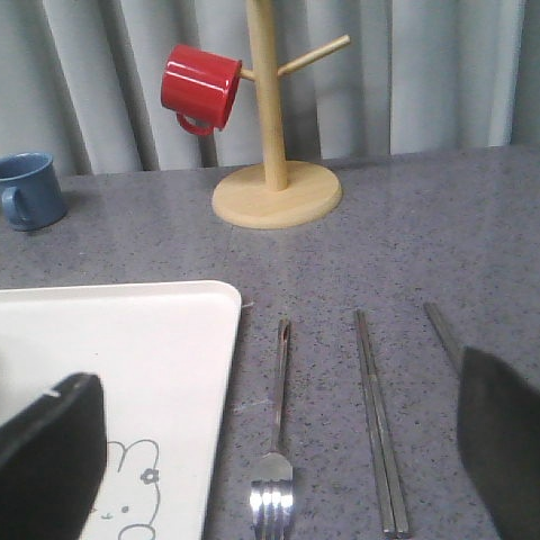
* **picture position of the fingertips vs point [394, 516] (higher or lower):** higher
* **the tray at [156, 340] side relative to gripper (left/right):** left
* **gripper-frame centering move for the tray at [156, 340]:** 9.9 cm left, then 14.8 cm down
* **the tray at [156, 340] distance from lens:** 44.5 cm
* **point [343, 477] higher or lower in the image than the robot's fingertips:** lower
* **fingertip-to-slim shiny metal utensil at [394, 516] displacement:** 6.1 cm right, then 16.9 cm down, then 13.8 cm forward
